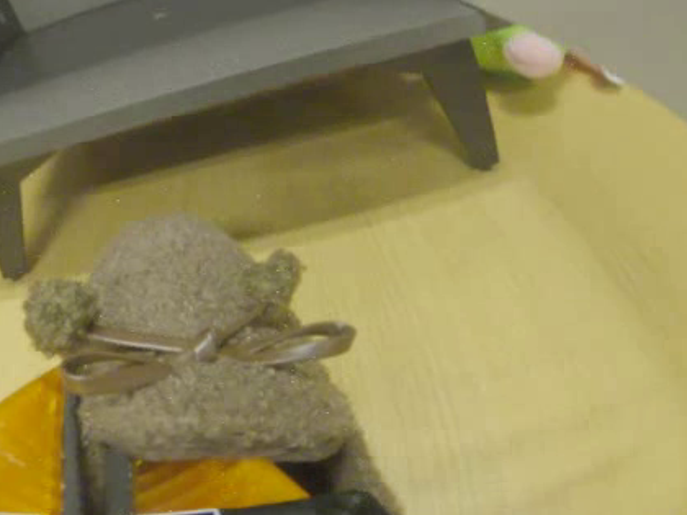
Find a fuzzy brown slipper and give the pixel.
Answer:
(198, 335)

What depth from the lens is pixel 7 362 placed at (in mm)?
305

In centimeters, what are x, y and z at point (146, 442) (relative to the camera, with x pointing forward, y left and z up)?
(9.5, 3.4, -4.3)

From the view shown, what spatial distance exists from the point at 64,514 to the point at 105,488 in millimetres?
12

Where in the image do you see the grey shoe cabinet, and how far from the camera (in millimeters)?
[166, 41], 320 millimeters

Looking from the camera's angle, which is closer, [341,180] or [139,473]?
[139,473]

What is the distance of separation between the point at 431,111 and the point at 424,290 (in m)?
0.22

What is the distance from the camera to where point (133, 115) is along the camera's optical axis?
0.27 metres

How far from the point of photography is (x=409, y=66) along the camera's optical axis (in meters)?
0.32

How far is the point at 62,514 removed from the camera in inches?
2.82

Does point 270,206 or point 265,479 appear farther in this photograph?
point 270,206

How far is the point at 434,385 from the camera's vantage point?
10.97 inches

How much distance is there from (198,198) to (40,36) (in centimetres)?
23.9

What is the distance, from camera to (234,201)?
0.41 meters

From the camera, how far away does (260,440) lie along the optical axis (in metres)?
0.10

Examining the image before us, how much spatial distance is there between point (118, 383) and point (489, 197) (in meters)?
0.33

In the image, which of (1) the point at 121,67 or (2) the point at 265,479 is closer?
(2) the point at 265,479

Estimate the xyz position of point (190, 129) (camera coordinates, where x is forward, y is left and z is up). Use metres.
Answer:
(0.500, 0.152, 0.148)

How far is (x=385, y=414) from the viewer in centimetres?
26.9
